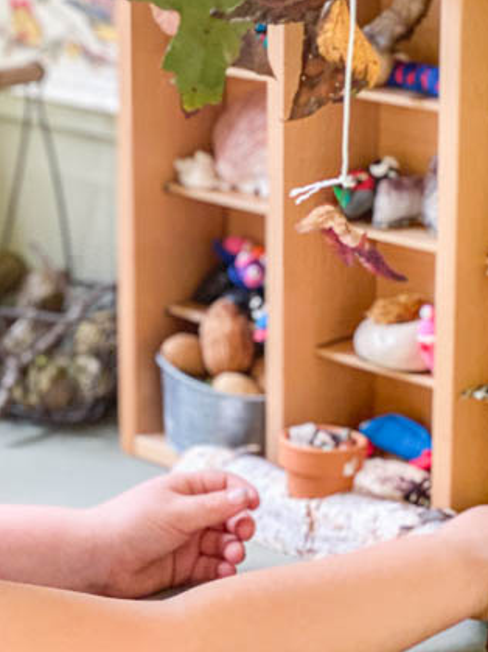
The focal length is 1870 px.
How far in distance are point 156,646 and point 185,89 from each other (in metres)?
0.31

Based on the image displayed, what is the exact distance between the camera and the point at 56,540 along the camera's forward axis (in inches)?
50.2

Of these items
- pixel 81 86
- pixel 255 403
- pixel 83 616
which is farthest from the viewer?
pixel 81 86

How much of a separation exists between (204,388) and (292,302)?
13 cm

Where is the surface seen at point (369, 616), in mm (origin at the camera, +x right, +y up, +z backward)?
(76, -177, -1158)

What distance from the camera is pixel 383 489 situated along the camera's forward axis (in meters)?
1.45

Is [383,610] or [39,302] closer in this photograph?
[383,610]

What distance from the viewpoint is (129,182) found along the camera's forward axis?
161 centimetres

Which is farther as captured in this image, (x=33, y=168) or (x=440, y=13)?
(x=33, y=168)

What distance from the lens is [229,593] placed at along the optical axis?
3.61 ft

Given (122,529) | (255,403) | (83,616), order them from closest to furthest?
1. (83,616)
2. (122,529)
3. (255,403)

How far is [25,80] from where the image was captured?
1.77 metres

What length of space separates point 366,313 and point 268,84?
0.67 ft

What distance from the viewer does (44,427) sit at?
173cm

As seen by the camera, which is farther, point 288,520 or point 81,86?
point 81,86

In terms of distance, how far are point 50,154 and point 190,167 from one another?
0.30 metres

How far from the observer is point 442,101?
4.38 feet

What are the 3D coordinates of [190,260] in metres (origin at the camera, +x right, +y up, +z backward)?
(-0.05, 0.06, -1.69)

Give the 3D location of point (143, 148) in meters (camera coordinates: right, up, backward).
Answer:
(-0.09, 0.15, -1.61)

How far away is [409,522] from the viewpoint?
138 cm

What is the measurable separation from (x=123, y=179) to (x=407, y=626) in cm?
58

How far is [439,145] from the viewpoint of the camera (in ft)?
4.49

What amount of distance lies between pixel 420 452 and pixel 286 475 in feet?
0.37
